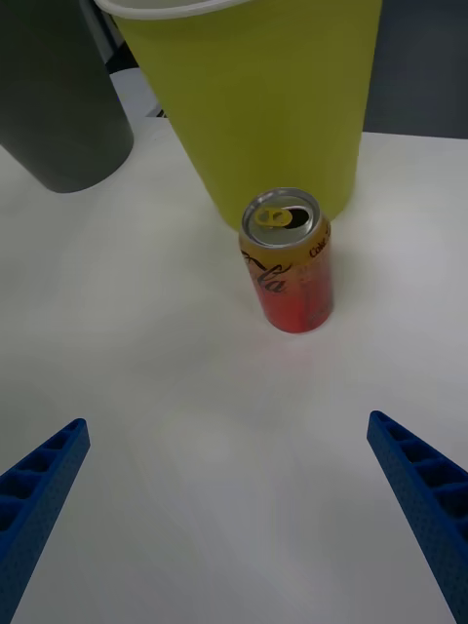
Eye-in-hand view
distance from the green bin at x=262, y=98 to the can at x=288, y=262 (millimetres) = 114
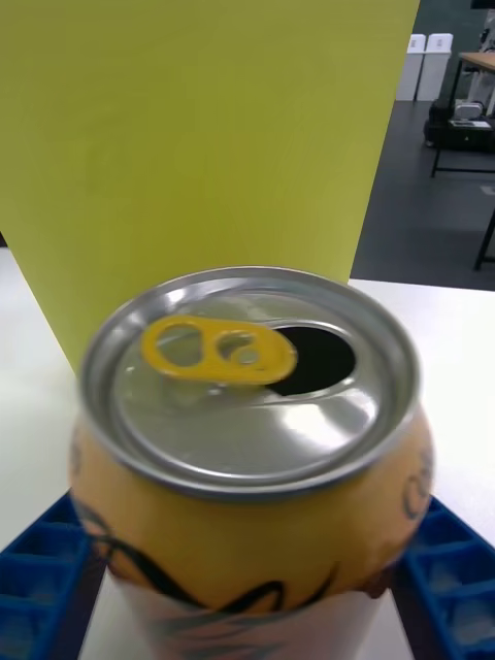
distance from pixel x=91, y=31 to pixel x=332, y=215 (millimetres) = 96
